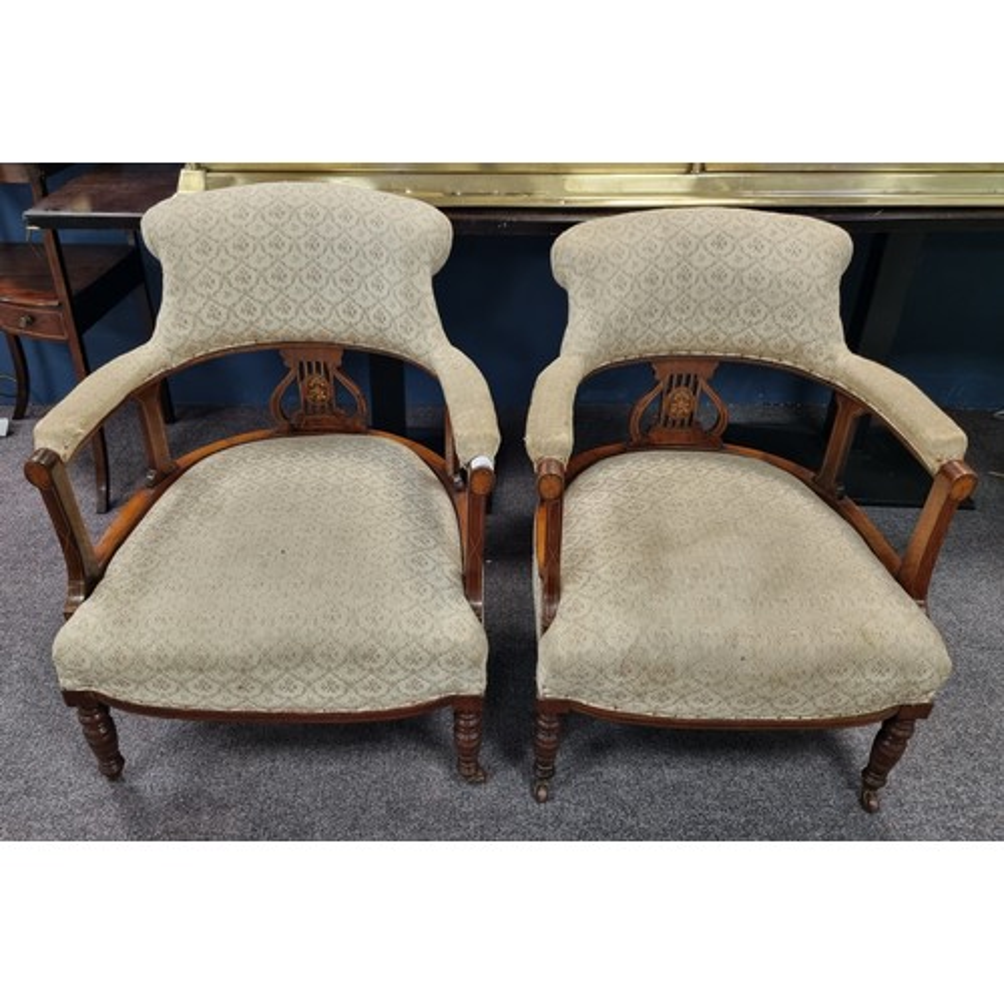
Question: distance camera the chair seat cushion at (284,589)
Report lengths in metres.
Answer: 1.59

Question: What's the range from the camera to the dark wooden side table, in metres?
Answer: 2.28

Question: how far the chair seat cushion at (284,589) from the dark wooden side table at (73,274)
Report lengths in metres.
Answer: 1.01

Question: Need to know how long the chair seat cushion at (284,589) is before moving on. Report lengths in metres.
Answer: 0.53

